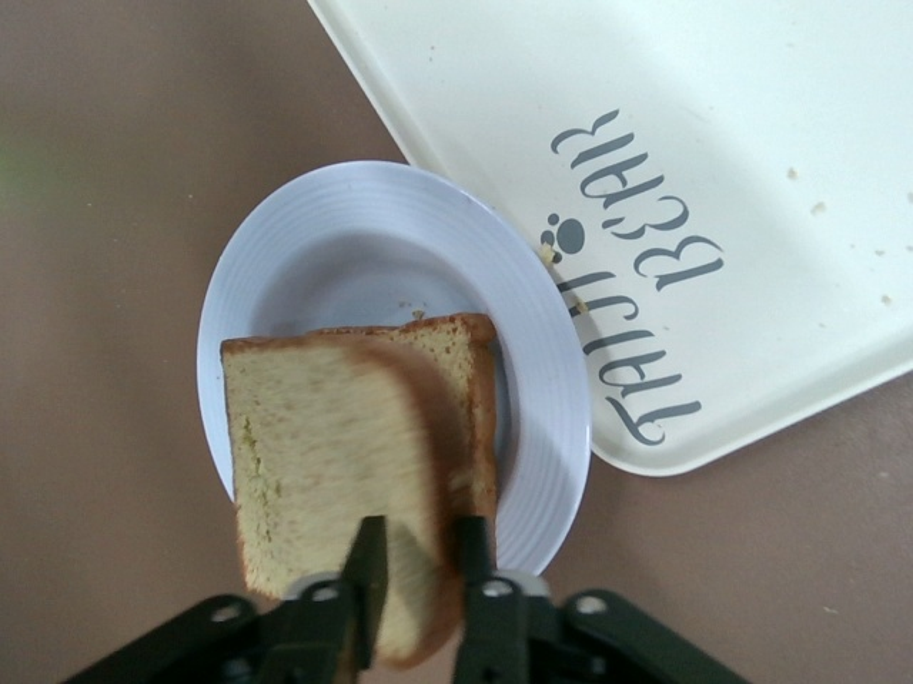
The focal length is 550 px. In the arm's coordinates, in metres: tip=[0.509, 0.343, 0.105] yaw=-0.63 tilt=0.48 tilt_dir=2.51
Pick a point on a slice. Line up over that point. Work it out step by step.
Slice: at (344, 426)
Going straight down, the gripper lands at: (432, 537)
Error right in the image ≈ -0.036 m
Error up in the image ≈ 0.029 m
Image right, in the arm's axes = (cos(yaw), sin(yaw)) = (cos(-0.63), sin(-0.63)) = (0.808, -0.589)
Image up, in the arm's axes = (-sin(yaw), cos(yaw)) = (0.589, 0.808)
Move = error right × image right + error up × image up = -0.036 × (0.808, -0.589) + 0.029 × (0.589, 0.808) = (-0.012, 0.045) m
New position = tip + move = (0.509, 0.343) + (-0.012, 0.045) = (0.497, 0.388) m
Length of the move = √((-0.012)² + 0.045²) = 0.047 m
Lined up before moving (within 0.02 m)? 0.047 ≥ 0.02, so no
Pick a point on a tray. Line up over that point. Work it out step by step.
Tray: at (705, 160)
Going straight down, the gripper lands at: (432, 537)
Error right in the image ≈ 0.067 m
Error up in the image ≈ 0.123 m
Image right, in the arm's axes = (cos(yaw), sin(yaw)) = (cos(-0.63), sin(-0.63)) = (0.808, -0.589)
Image up, in the arm's axes = (-sin(yaw), cos(yaw)) = (0.589, 0.808)
Move = error right × image right + error up × image up = 0.067 × (0.808, -0.589) + 0.123 × (0.589, 0.808) = (0.127, 0.060) m
New position = tip + move = (0.509, 0.343) + (0.127, 0.060) = (0.636, 0.403) m
Length of the move = √(0.127² + 0.060²) = 0.140 m
Lined up before moving (within 0.02 m)? 0.140 ≥ 0.02, so no
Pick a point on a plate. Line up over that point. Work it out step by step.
Plate: at (360, 242)
Going straight down, the gripper lands at: (432, 537)
Error right in the image ≈ -0.083 m
Error up in the image ≈ 0.097 m
Image right, in the arm's axes = (cos(yaw), sin(yaw)) = (cos(-0.63), sin(-0.63)) = (0.808, -0.589)
Image up, in the arm's axes = (-sin(yaw), cos(yaw)) = (0.589, 0.808)
Move = error right × image right + error up × image up = -0.083 × (0.808, -0.589) + 0.097 × (0.589, 0.808) = (-0.010, 0.127) m
New position = tip + move = (0.509, 0.343) + (-0.010, 0.127) = (0.499, 0.470) m
Length of the move = √((-0.010)² + 0.127²) = 0.127 m
Lined up before moving (within 0.02 m)? 0.127 ≥ 0.02, so no
